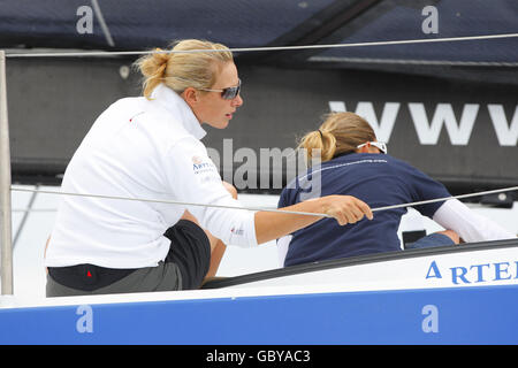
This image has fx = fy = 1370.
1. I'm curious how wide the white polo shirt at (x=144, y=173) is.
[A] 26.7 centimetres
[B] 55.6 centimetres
[B] 55.6 centimetres
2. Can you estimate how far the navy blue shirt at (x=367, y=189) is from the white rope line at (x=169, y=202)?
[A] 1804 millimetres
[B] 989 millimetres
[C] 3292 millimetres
[B] 989 millimetres
